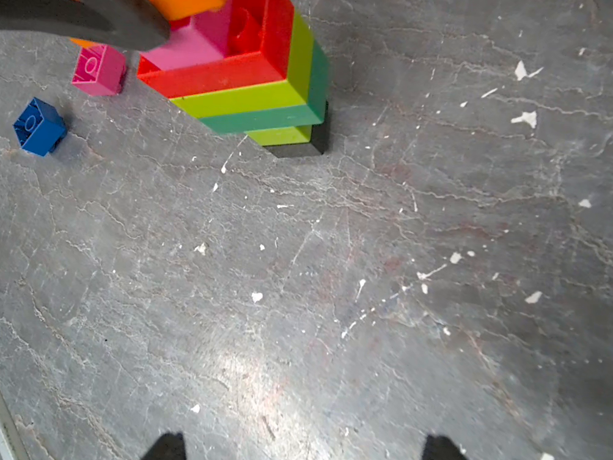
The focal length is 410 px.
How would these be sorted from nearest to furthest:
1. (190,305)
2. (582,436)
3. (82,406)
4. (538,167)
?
(582,436), (538,167), (190,305), (82,406)

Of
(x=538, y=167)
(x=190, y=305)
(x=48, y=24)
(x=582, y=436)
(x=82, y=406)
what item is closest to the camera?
(x=48, y=24)

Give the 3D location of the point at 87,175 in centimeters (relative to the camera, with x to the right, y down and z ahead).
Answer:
(-17.8, -4.2, 33.5)

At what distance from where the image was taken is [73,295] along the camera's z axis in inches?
12.38

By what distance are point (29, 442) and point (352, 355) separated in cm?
25.6

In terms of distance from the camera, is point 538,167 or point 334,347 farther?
point 334,347

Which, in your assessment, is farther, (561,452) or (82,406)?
(82,406)

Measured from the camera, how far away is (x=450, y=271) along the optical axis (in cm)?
20.3

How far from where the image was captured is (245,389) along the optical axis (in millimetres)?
238

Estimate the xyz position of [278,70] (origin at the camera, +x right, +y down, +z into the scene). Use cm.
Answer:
(-1.1, -5.8, 15.8)

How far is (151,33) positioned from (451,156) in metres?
0.152

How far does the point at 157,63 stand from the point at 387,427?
183mm

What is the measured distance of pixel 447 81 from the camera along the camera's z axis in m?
0.221

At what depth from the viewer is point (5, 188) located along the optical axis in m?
0.382

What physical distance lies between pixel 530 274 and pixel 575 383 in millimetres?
45

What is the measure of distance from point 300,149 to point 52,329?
0.769ft

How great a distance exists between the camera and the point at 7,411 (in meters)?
0.325

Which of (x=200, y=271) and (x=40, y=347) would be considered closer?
(x=200, y=271)

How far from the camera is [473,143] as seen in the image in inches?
8.25

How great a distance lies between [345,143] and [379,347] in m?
0.108

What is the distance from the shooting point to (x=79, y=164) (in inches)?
13.50

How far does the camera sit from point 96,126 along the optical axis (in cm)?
34.3

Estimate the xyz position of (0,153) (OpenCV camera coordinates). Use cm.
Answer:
(-29.5, -7.0, 39.8)
